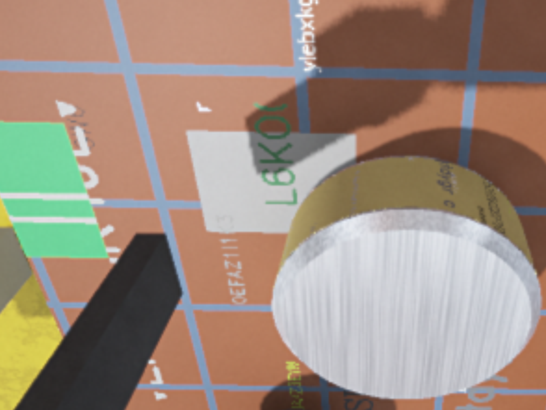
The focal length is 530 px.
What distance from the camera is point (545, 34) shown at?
0.134 m

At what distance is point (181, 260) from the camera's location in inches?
8.57

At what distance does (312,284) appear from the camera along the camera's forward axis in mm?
163

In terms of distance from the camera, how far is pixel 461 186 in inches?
6.04

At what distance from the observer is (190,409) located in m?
0.278

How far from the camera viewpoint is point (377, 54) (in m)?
0.149

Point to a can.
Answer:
(405, 279)

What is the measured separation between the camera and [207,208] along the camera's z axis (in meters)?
0.199
